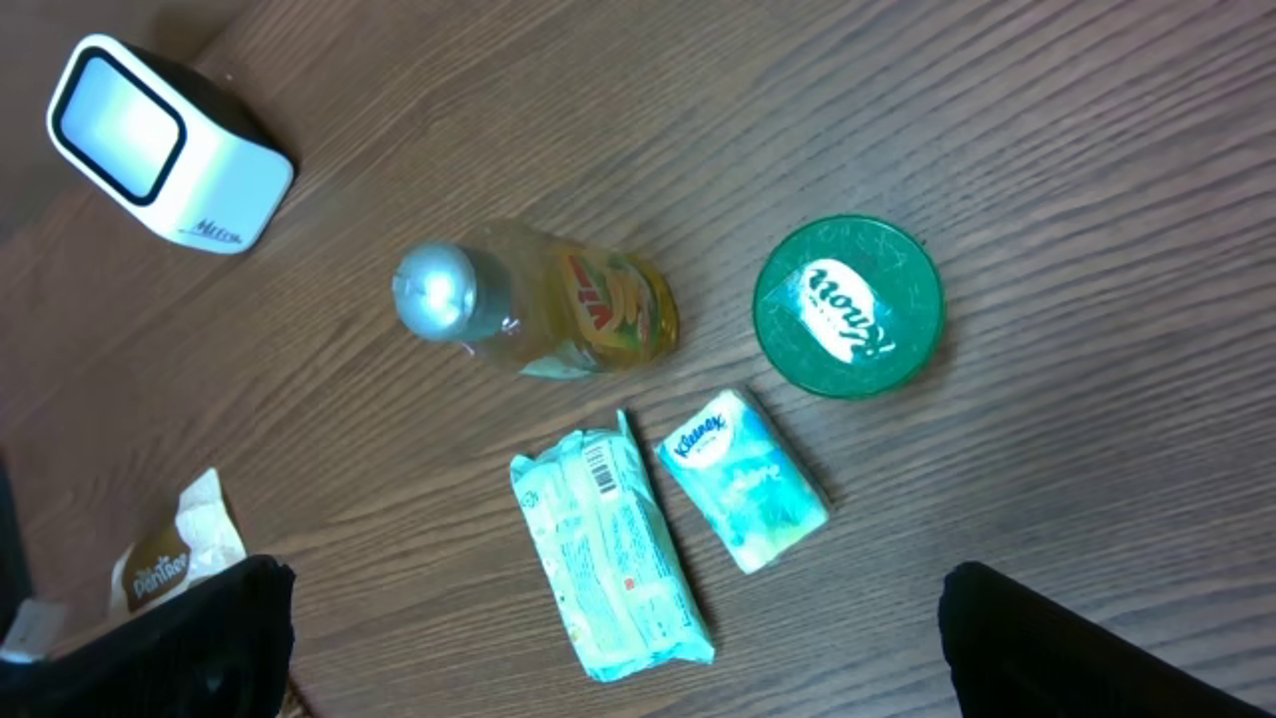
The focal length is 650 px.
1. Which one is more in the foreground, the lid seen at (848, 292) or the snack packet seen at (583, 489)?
lid
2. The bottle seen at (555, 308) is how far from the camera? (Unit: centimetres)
23.0
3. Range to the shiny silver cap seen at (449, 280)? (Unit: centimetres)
19.6
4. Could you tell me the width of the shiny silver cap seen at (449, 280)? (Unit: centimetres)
3.5
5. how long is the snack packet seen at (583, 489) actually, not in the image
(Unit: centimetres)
12.2
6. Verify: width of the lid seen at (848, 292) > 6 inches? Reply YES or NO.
NO
